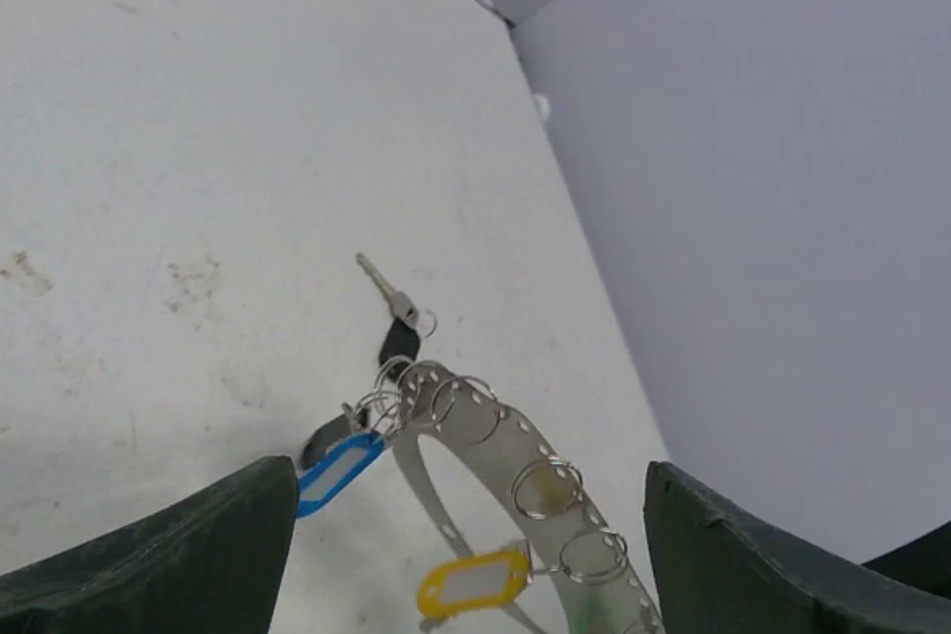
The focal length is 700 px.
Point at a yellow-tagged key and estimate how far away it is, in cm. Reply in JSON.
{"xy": [482, 581], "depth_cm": 24.4}
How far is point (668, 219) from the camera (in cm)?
77.8
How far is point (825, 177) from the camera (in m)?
0.696
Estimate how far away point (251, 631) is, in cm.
12.2
